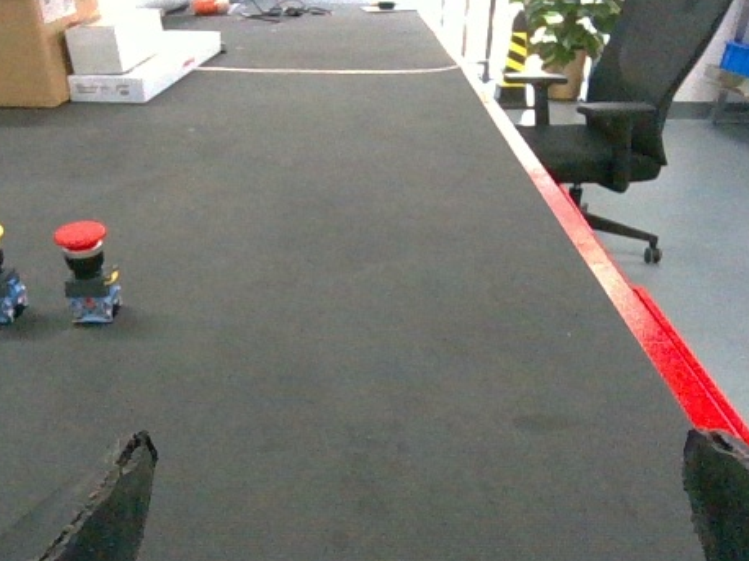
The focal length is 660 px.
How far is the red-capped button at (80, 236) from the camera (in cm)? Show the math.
Real size: about 3.6 cm
Opposite edges: (54, 236), (103, 236)
Size in pixels = 103 - 54 = 49 px
Distance from the camera = focal length * real size / size in pixels = 660 * 3.6 / 49 = 48.5 cm
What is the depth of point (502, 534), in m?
0.360
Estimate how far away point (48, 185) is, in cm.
82.1
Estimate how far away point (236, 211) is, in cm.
75.5
